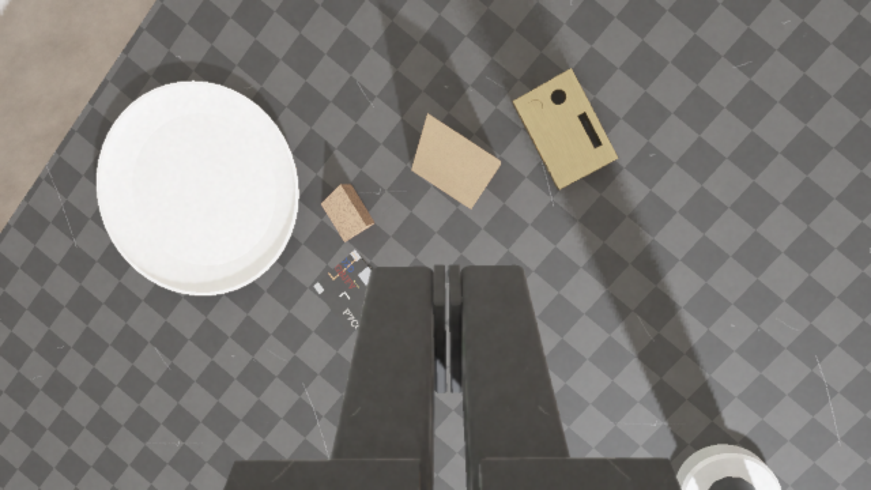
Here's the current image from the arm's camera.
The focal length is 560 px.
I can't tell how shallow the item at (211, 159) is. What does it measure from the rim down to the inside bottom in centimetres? 1.4 centimeters
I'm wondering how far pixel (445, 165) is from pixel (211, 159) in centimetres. 23.8 centimeters
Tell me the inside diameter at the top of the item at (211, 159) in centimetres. 20.1 centimeters
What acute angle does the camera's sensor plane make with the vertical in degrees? 81 deg
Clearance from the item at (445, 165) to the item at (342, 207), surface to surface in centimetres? 5.7 centimeters
